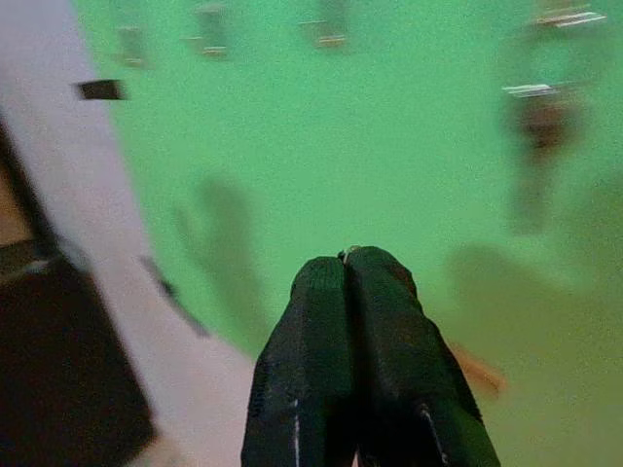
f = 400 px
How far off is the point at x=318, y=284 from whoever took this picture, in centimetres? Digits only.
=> 7.9
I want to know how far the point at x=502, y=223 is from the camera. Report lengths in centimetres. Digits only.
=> 15.6
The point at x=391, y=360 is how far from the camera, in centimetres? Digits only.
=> 6.1
